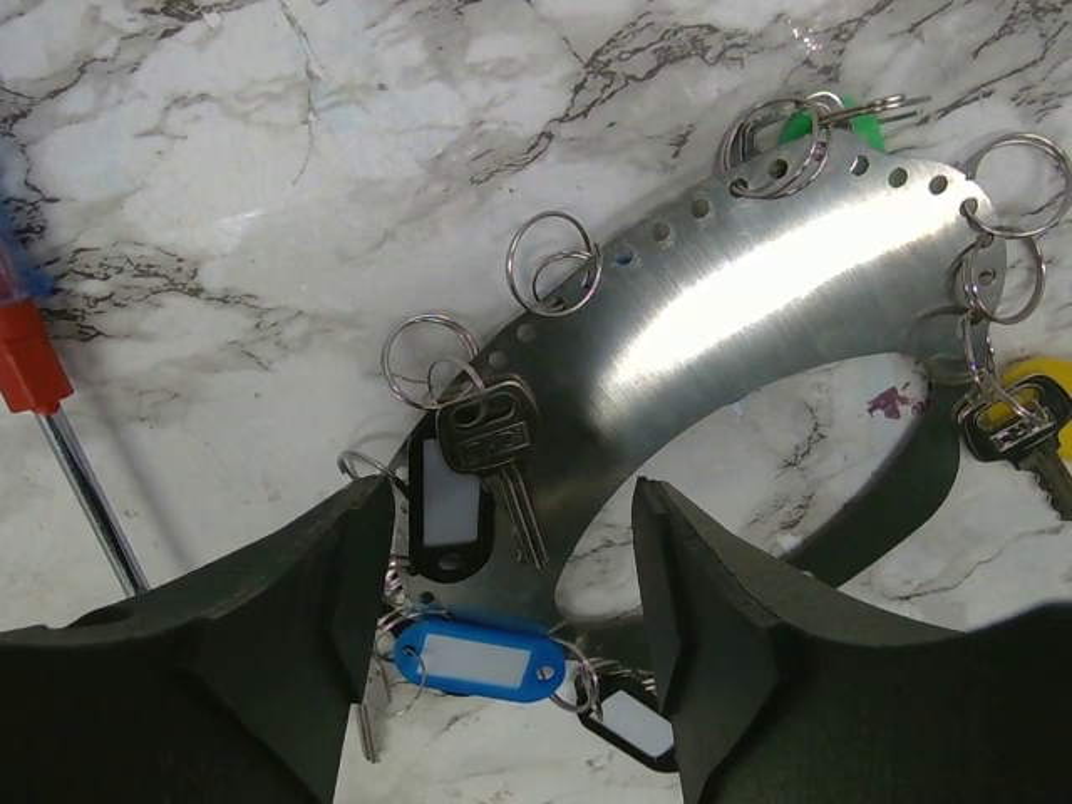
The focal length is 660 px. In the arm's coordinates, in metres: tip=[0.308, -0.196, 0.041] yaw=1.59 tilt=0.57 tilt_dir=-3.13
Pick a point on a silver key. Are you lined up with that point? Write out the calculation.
Silver key: at (486, 434)
Spot straight below the gripper: (514, 464)
Error right in the picture ≈ -0.006 m
Error up in the picture ≈ 0.008 m
Picture right, in the arm's axes = (cos(yaw), sin(yaw)) = (cos(1.59), sin(1.59)) = (-0.019, 1.000)
Picture up, in the arm's axes = (-sin(yaw), cos(yaw)) = (-1.000, -0.019)
Move = error right × picture right + error up × picture up = -0.006 × (-0.019, 1.000) + 0.008 × (-1.000, -0.019) = (-0.008, -0.006) m
Target = tip + move = (0.308, -0.196) + (-0.008, -0.006) = (0.300, -0.202) m
Length of the move = √((-0.008)² + (-0.006)²) = 0.010 m
Lined up (within 0.02 m)? 0.010 < 0.02, so yes
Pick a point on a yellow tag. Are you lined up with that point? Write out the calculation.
Yellow tag: at (1035, 367)
Spot straight below the gripper: (514, 464)
Error right in the picture ≈ 0.132 m
Error up in the picture ≈ 0.024 m
Picture right, in the arm's axes = (cos(yaw), sin(yaw)) = (cos(1.59), sin(1.59)) = (-0.019, 1.000)
Picture up, in the arm's axes = (-sin(yaw), cos(yaw)) = (-1.000, -0.019)
Move = error right × picture right + error up × picture up = 0.132 × (-0.019, 1.000) + 0.024 × (-1.000, -0.019) = (-0.027, 0.132) m
Target = tip + move = (0.308, -0.196) + (-0.027, 0.132) = (0.281, -0.064) m
Length of the move = √((-0.027)² + 0.132²) = 0.135 m
Lined up (within 0.02 m)? 0.135 ≥ 0.02, so no
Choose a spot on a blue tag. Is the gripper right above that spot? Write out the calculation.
Blue tag: at (459, 657)
Spot straight below the gripper: (514, 464)
Error right in the picture ≈ -0.015 m
Error up in the picture ≈ -0.058 m
Picture right, in the arm's axes = (cos(yaw), sin(yaw)) = (cos(1.59), sin(1.59)) = (-0.019, 1.000)
Picture up, in the arm's axes = (-sin(yaw), cos(yaw)) = (-1.000, -0.019)
Move = error right × picture right + error up × picture up = -0.015 × (-0.019, 1.000) + (-0.058) × (-1.000, -0.019) = (0.058, -0.014) m
Target = tip + move = (0.308, -0.196) + (0.058, -0.014) = (0.366, -0.210) m
Length of the move = √(0.058² + (-0.014)²) = 0.060 m
Lined up (within 0.02 m)? 0.060 ≥ 0.02, so no
